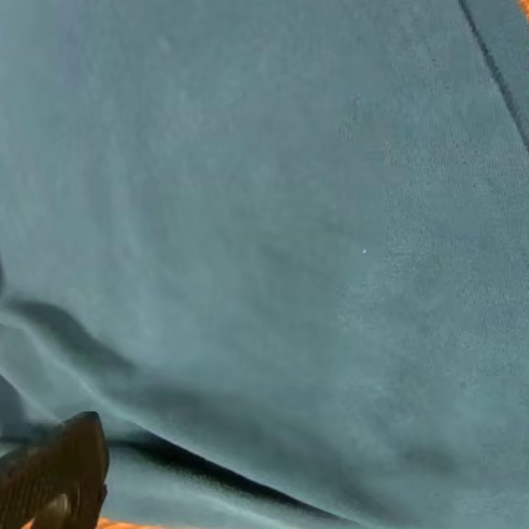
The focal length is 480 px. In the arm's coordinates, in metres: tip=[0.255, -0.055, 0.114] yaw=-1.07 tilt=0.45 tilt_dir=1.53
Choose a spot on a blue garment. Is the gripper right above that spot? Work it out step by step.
Blue garment: at (253, 232)
Going straight down, the gripper lands at: (443, 289)
Error right in the picture: about -0.097 m
Error up in the picture: about 0.019 m
Picture right, in the arm's axes = (cos(yaw), sin(yaw)) = (cos(-1.07), sin(-1.07)) = (0.480, -0.877)
Picture up, in the arm's axes = (-sin(yaw), cos(yaw)) = (0.877, 0.480)
Move = error right * picture right + error up * picture up = -0.097 * (0.480, -0.877) + 0.019 * (0.877, 0.480) = (-0.030, 0.094) m
Target = tip + move = (0.255, -0.055) + (-0.030, 0.094) = (0.225, 0.039) m
Distance to move = sqrt((-0.030)^2 + 0.094^2) = 0.099 m
Lined up (within 0.02 m)? 0.099 >= 0.02, so no
